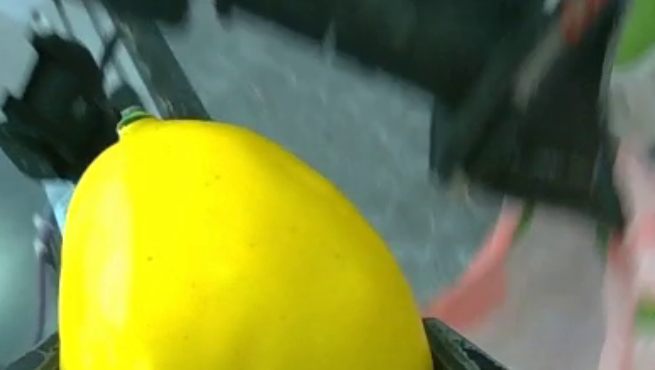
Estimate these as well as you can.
the spot at pixel [202, 154] / the spot at pixel [405, 259] distance (meters) = 0.334
viewer distance to the spot at pixel [17, 95] (meters) = 0.449
the spot at pixel [276, 360] vs the spot at pixel [405, 259] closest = spot at pixel [276, 360]
